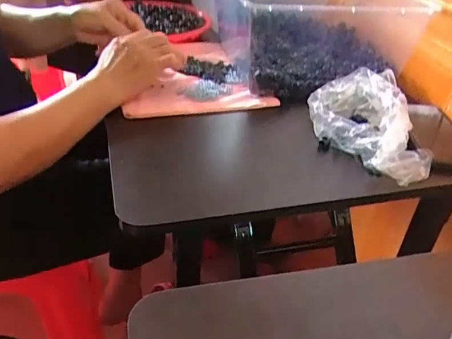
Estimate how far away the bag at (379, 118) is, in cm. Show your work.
Edge pixels: (352, 71), (405, 186)
Actual span ≈ 16.8 cm
Span in the image = √((405 − 352)² + (186 − 71)²) = 127 px
Focal length ≈ 430 px
Depth = focal length × actual span / span in the image = 430 × 16.8 / 127 = 56.9 cm
